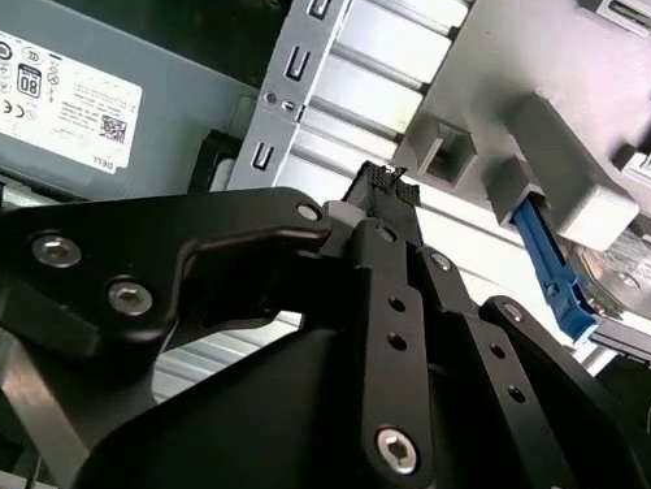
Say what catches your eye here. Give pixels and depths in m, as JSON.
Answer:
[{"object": "disk", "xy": [646, 308], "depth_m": 0.255}]

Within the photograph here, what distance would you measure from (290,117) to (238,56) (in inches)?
1.96

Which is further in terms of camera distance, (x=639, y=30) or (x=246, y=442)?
(x=639, y=30)

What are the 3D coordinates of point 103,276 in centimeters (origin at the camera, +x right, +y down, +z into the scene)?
(-3.1, 0.4, 7.3)

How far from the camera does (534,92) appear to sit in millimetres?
328

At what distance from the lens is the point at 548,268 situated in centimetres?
28.0

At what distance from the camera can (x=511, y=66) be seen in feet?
1.056

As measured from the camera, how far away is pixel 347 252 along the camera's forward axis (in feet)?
0.372

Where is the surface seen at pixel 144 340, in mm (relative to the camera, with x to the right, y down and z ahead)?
(-24, 13, 69)

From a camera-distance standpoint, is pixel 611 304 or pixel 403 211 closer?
pixel 403 211

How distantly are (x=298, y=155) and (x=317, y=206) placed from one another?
265mm

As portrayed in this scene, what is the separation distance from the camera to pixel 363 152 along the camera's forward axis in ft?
1.220

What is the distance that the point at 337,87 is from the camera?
0.347 meters

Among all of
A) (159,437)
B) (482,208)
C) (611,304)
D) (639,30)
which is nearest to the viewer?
(159,437)

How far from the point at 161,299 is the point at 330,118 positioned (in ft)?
0.992

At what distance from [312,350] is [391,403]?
0.019 meters

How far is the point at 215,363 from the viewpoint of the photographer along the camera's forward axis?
49.2 centimetres

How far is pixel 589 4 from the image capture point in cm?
28.6
